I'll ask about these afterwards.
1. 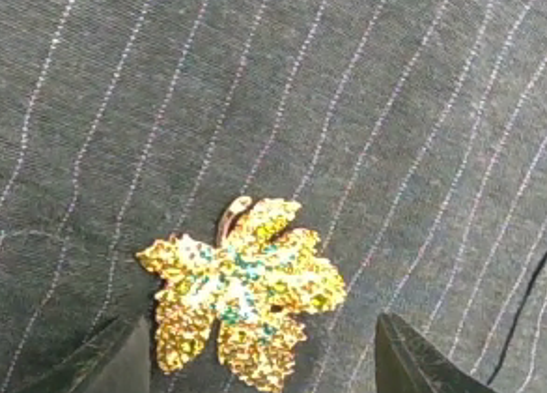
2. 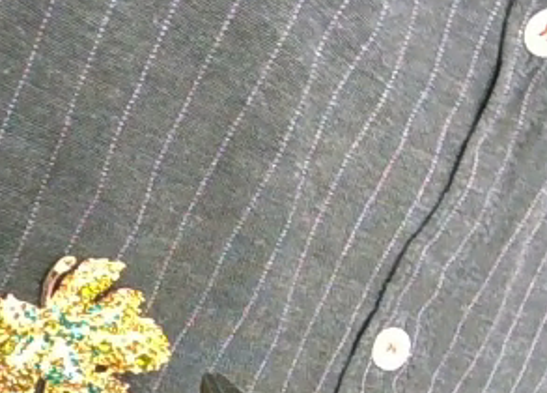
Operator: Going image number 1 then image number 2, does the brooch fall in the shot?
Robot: yes
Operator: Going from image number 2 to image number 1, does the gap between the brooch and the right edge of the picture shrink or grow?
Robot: shrink
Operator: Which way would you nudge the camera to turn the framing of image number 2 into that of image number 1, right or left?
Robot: left
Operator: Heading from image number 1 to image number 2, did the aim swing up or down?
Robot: up
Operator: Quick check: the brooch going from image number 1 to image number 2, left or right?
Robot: left
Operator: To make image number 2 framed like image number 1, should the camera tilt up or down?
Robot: down
